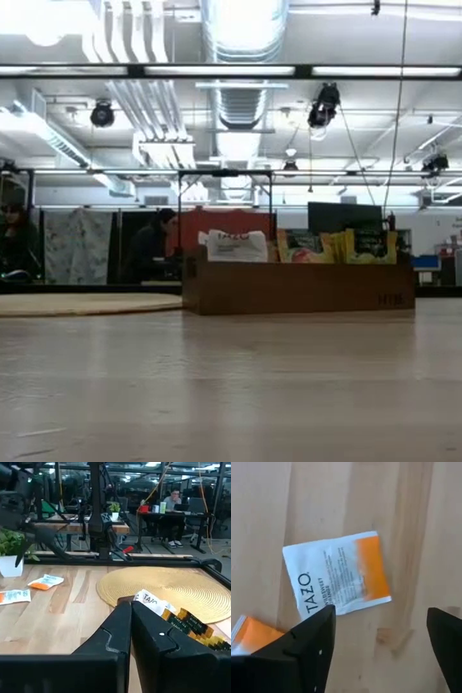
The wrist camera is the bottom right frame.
i need the depth for the white-and-orange sachet at (x=337, y=573)
Measure in millimetres.
187 millimetres or so.
need width of the white-and-orange sachet at (x=337, y=573)
Measure in millimetres.
The white-and-orange sachet at (x=337, y=573): about 85 millimetres.
